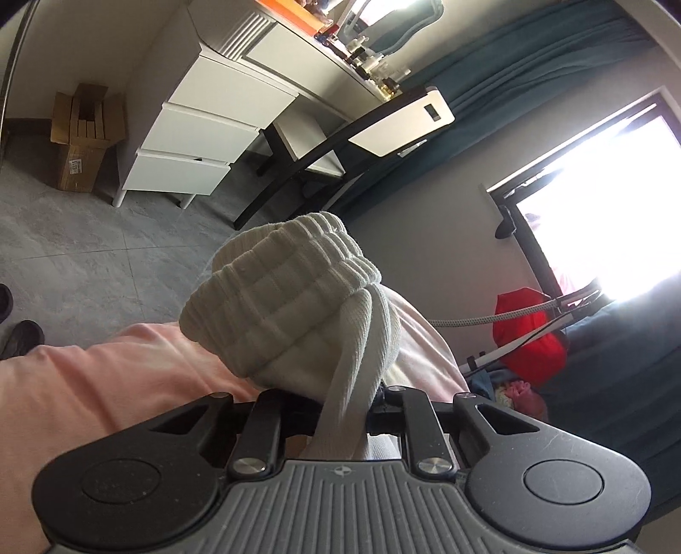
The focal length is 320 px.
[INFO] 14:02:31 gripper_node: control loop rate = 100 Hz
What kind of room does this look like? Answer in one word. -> Bedroom
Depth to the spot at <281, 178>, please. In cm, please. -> 111.0 cm or so.
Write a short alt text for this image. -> A gripper holding a cream knitted fabric item in a room.
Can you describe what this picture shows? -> A black gripper holds a bunched-up cream ribbed cloth above pinkish bedding, with a white dressing table, a chair, a cardboard box and a bright window in the tilted background.
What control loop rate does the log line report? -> The log line reports a control loop rate of 100 Hz.
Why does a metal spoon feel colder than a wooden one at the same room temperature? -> Metal conducts heat away from your hand faster than wood does.
